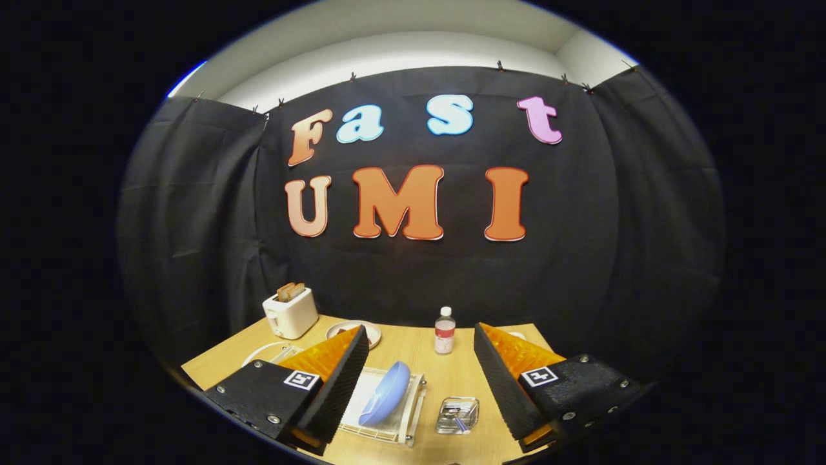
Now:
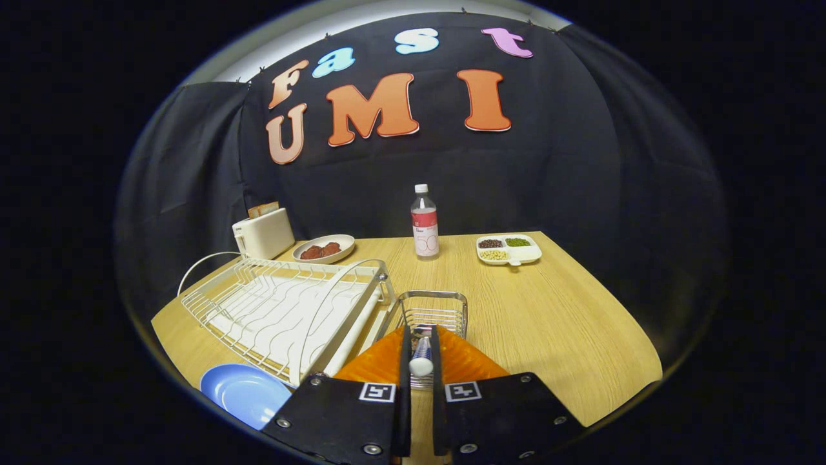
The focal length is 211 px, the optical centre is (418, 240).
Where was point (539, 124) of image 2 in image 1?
[550, 231]
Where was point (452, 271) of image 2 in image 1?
[463, 365]
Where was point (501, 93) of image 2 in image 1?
[523, 198]
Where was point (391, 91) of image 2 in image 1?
[420, 188]
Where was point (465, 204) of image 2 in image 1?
[474, 302]
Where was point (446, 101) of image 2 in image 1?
[472, 205]
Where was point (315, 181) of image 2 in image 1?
[338, 263]
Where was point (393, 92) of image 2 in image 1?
[422, 190]
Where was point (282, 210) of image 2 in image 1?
[309, 292]
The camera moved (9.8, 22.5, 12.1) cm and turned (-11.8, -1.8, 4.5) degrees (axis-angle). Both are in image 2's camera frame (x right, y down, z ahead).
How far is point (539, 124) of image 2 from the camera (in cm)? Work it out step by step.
Match in image 1: (550, 231)
Lens distortion: too large to triangulate
Depth ~ 50.8 cm
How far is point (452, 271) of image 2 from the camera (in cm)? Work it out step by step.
Match in image 1: (463, 365)
Lens distortion: too large to triangulate
Depth ~ 42.7 cm
